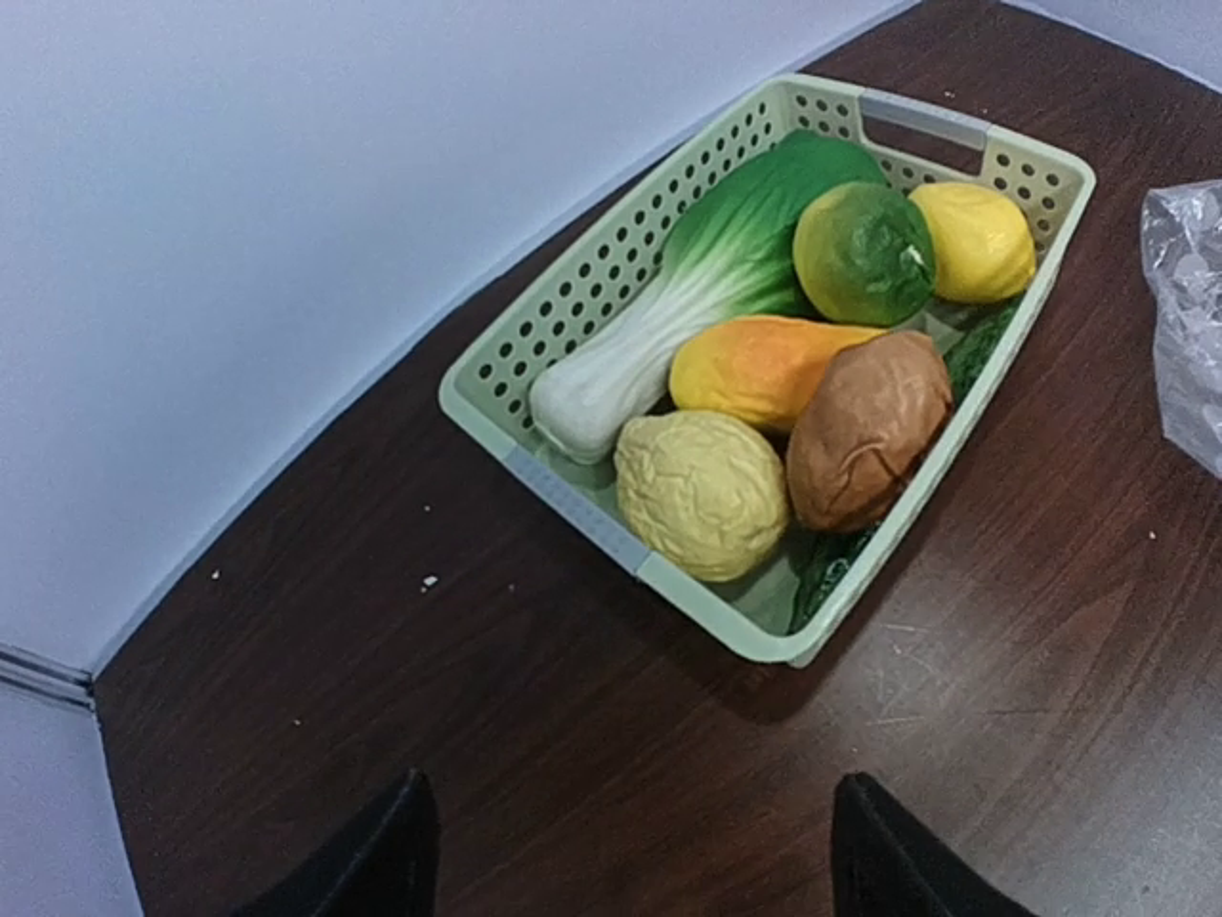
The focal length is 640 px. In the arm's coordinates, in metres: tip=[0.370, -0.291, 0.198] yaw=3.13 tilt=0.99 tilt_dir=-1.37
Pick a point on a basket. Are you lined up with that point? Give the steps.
Basket: at (596, 277)
Going straight down, the gripper lands at: (768, 812)
Gap right in the picture ≈ -0.057 m
Gap up in the picture ≈ 0.257 m
Picture right, in the arm's axes = (cos(yaw), sin(yaw)) = (cos(3.13), sin(3.13)) = (-1.000, 0.012)
Picture up, in the arm's axes = (-sin(yaw), cos(yaw)) = (-0.012, -1.000)
Move = gap right · picture right + gap up · picture up = -0.057 · (-1.000, 0.012) + 0.257 · (-0.012, -1.000) = (0.054, -0.258) m
Goal = tip + move = (0.370, -0.291) + (0.054, -0.258) = (0.424, -0.549) m
Distance to move = √(0.054² + (-0.258)²) = 0.264 m
Lined up (within 0.02 m)? 0.264 ≥ 0.02, so no
